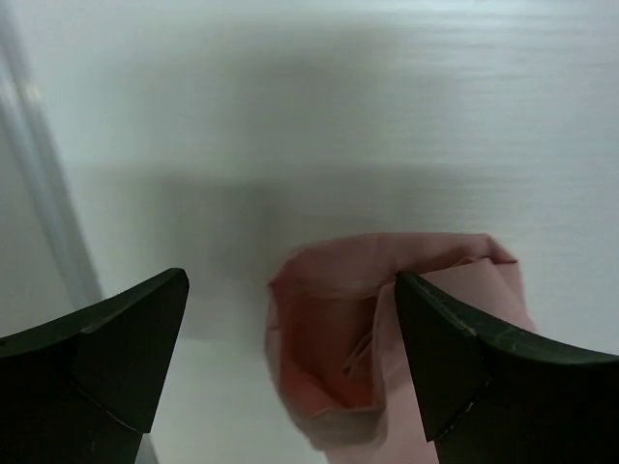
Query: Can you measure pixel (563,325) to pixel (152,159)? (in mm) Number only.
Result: 182
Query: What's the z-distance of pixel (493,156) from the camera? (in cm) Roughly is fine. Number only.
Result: 13
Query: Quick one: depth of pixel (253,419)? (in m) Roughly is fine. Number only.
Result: 0.22
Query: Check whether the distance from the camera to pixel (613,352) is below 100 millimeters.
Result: no
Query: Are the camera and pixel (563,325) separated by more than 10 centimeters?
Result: yes
